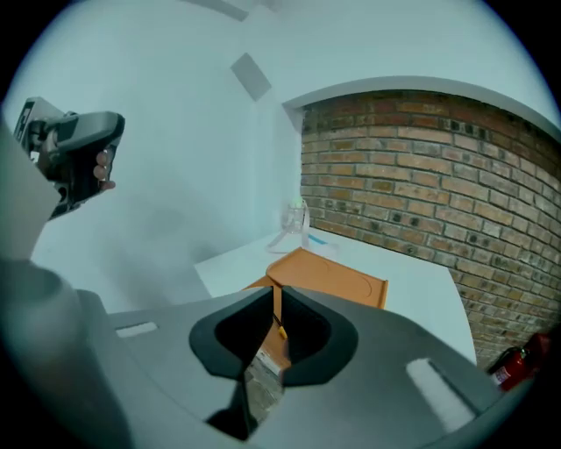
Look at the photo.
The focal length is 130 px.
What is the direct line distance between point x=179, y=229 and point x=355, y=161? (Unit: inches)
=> It's about 33.1 in.
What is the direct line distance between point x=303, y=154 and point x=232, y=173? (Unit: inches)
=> It's about 15.7 in.
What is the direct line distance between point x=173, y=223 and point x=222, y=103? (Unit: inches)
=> It's about 23.4 in.
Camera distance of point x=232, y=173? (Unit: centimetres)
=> Roughly 61.2 cm from the viewpoint.
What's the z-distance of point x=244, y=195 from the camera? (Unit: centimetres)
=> About 68.5 cm.
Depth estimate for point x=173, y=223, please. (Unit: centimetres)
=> 47.9 cm from the camera.
